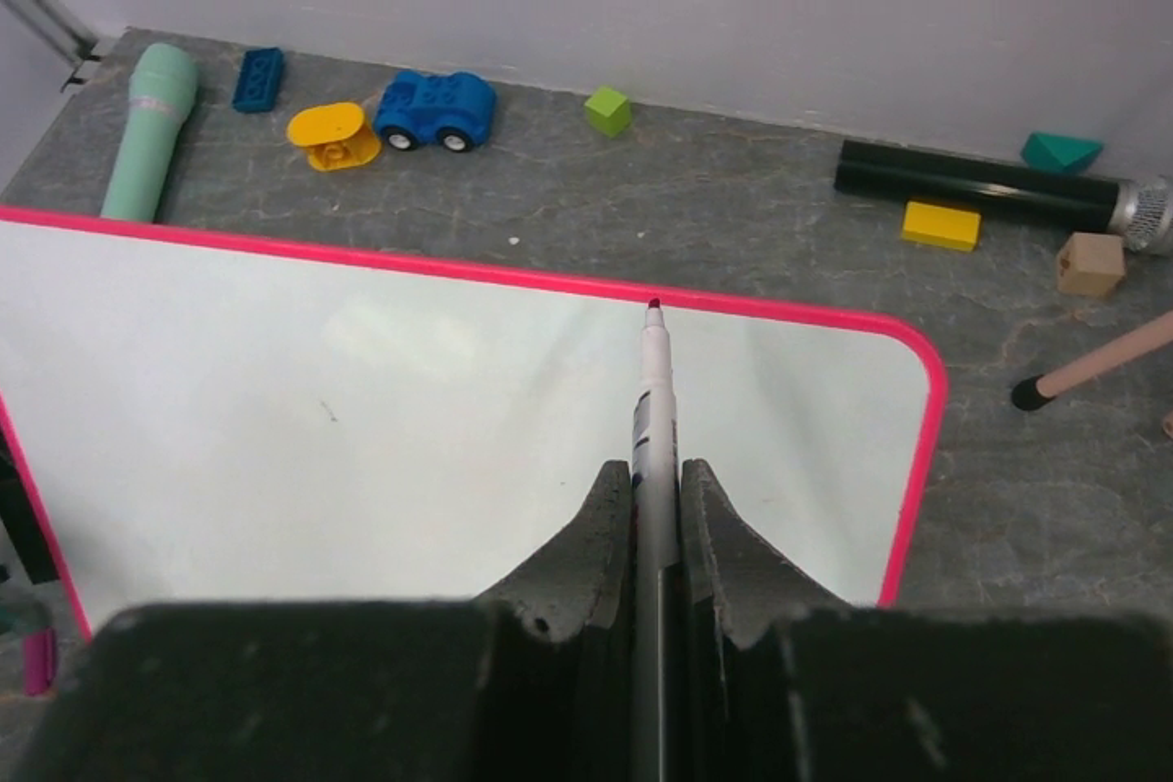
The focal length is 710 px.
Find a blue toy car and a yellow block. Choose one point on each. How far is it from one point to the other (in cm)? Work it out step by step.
Blue toy car: at (434, 106), depth ≈ 55.1 cm
Yellow block: at (942, 227), depth ≈ 49.8 cm
Offset across the image ≈ 39.4 cm
Depth offset = 55.1 - 49.8 = 5.3 cm
Distance = √(offset across the image² + depth offset²) = √(39.4² + 5.3²) = 39.8 cm
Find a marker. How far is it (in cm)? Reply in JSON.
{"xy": [654, 416], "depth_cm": 15.4}
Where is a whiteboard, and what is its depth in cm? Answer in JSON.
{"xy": [318, 422], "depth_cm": 27.5}
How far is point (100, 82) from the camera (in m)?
0.649
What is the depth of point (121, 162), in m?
0.564
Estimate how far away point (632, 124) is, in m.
0.571
